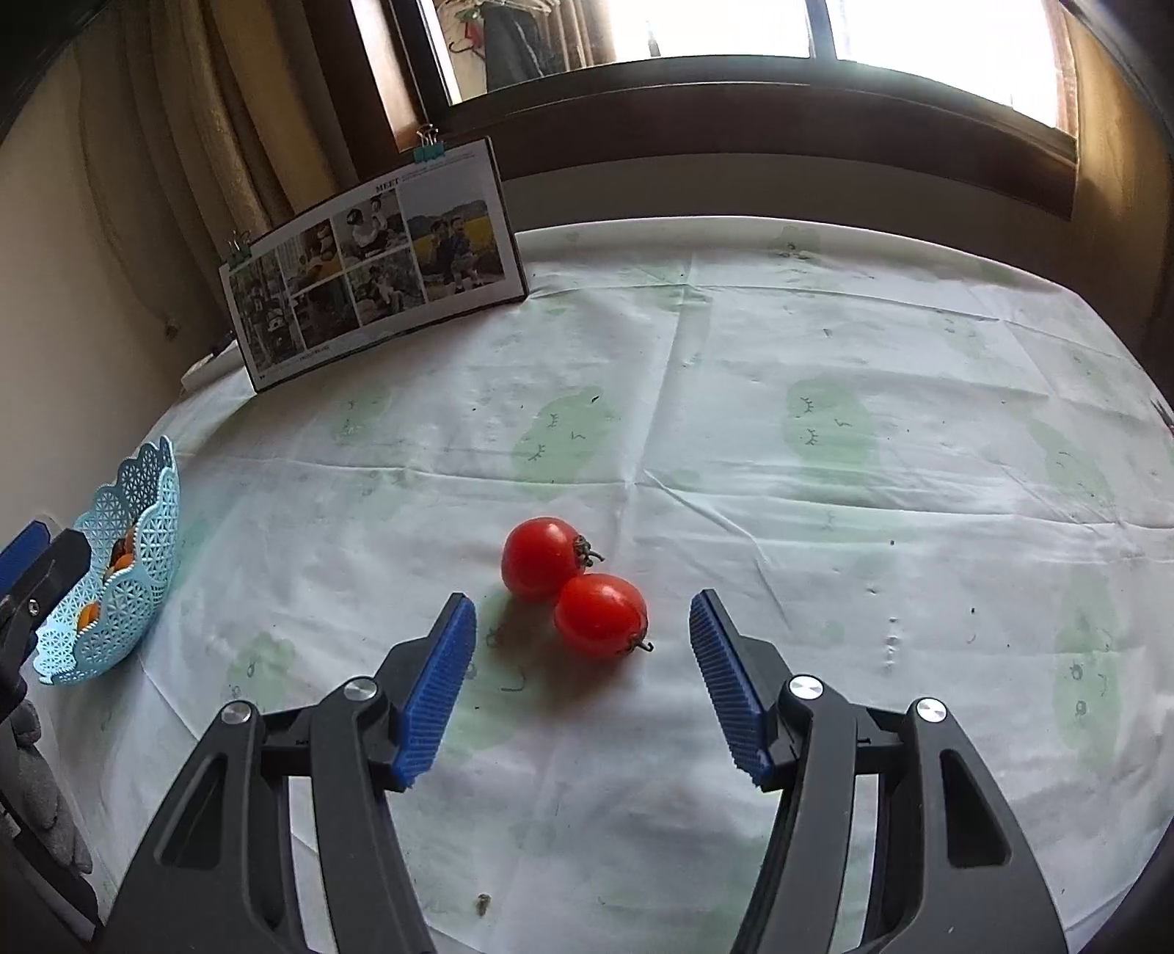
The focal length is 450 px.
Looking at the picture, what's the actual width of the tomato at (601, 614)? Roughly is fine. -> 28 mm
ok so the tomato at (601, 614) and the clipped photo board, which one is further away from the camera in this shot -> The clipped photo board
